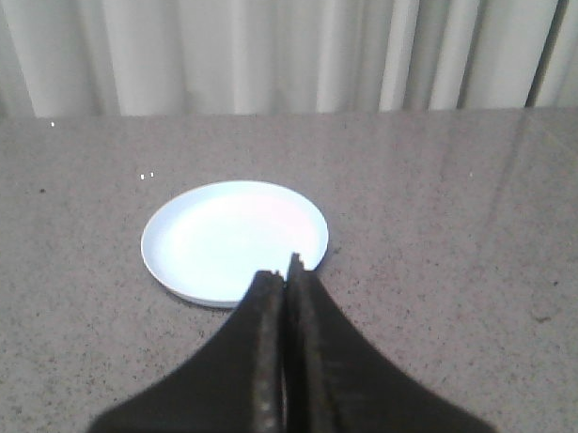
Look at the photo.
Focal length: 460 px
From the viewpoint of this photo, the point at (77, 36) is 664 millimeters away.
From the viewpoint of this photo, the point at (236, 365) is 74 millimeters away.
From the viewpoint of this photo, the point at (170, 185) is 568 millimeters away.
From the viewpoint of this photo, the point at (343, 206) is 533 millimeters away.
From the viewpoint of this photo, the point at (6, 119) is 715 millimeters away.
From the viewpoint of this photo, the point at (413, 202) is 537 millimeters away.
